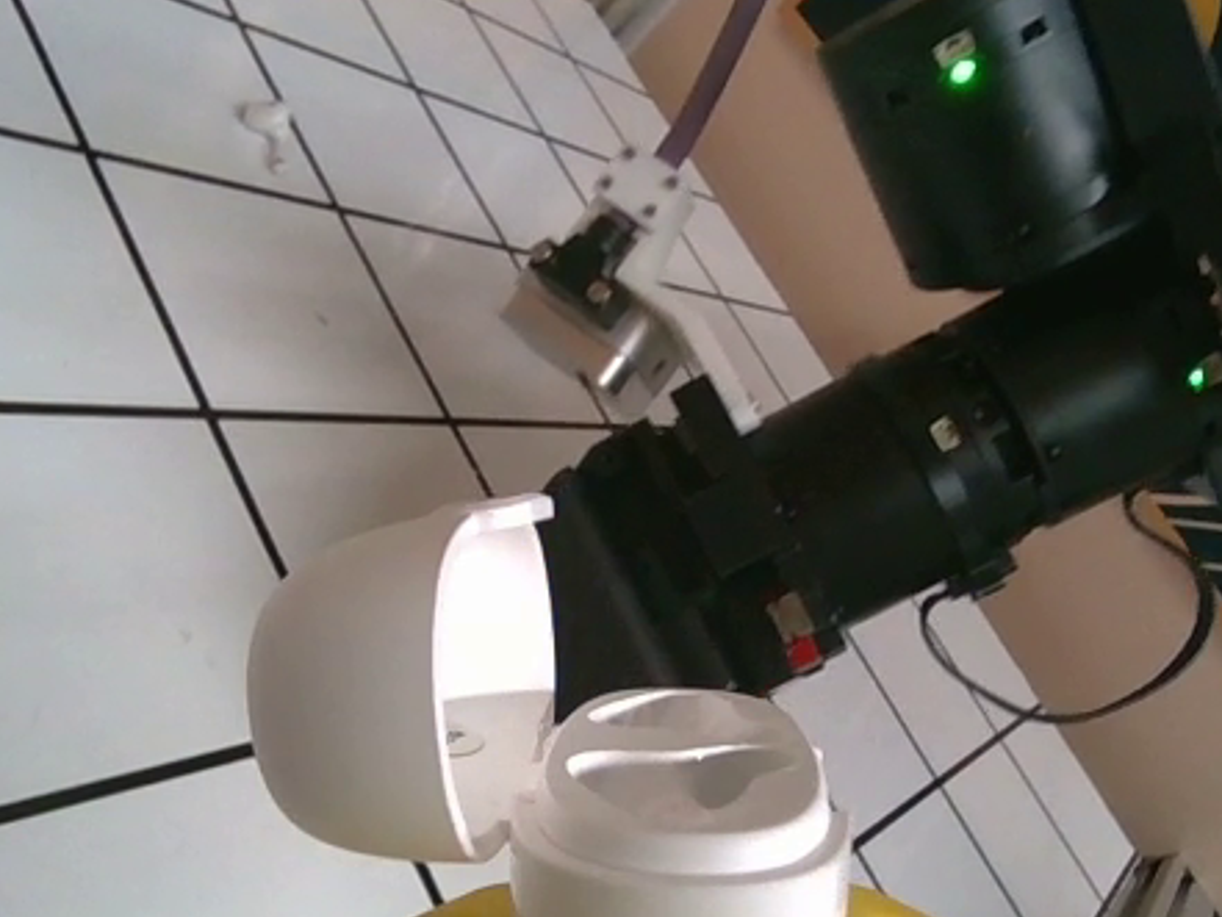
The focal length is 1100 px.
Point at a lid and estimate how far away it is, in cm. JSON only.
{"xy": [400, 652], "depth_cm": 8.0}
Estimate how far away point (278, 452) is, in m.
0.323
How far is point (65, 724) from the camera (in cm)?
23.3
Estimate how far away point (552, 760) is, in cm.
6.9
